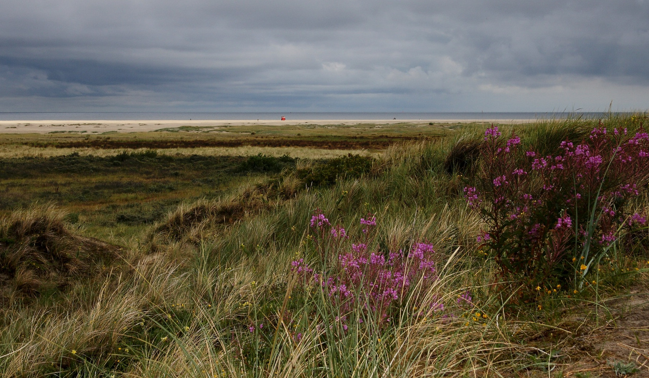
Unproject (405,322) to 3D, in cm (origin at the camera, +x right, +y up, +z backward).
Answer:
(53, -87, -305)

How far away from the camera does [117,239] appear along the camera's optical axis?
980 centimetres

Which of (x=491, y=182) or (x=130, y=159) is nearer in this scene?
(x=491, y=182)

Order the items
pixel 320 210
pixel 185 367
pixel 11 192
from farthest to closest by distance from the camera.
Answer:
pixel 11 192 > pixel 320 210 > pixel 185 367

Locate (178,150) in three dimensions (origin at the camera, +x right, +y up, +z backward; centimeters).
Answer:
(-1167, 309, -3681)

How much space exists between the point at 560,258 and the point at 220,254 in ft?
14.0

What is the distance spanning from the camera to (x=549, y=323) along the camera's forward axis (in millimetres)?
2890

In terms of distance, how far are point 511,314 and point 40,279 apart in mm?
6247

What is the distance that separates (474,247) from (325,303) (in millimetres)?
3114

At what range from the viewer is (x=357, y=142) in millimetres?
46534

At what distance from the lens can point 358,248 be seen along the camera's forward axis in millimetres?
3664

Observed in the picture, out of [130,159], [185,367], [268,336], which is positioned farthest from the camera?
[130,159]

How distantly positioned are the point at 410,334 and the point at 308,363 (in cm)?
68

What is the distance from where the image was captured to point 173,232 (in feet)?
34.0

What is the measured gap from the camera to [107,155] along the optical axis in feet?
106

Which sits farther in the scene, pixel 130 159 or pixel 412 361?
pixel 130 159

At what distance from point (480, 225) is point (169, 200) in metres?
13.0

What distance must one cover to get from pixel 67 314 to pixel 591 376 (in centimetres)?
396

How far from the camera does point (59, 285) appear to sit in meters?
6.49

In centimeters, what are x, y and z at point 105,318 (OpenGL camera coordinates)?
(-190, -112, -402)

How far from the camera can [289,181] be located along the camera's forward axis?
12.1 m

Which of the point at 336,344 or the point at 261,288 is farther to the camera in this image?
the point at 261,288

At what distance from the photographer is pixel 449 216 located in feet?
19.8
